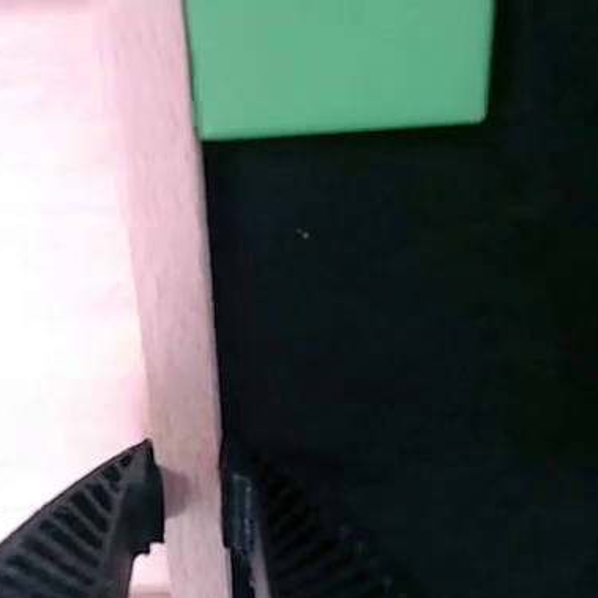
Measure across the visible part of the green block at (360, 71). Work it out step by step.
True size ≈ 4.1 cm
Opposite edges: (191, 71), (489, 71)
Apparent size = 489 - 191 = 298 px
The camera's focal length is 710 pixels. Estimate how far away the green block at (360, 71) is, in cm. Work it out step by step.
Distance from the camera = focal length · true size / apparent size = 710 · 4.1 / 298 = 9.8 cm
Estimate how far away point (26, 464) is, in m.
0.14
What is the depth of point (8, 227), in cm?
12.0
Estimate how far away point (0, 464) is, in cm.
13.8
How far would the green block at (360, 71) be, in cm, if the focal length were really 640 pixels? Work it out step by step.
Distance from the camera = focal length · true size / apparent size = 640 · 4.1 / 298 = 8.8 cm
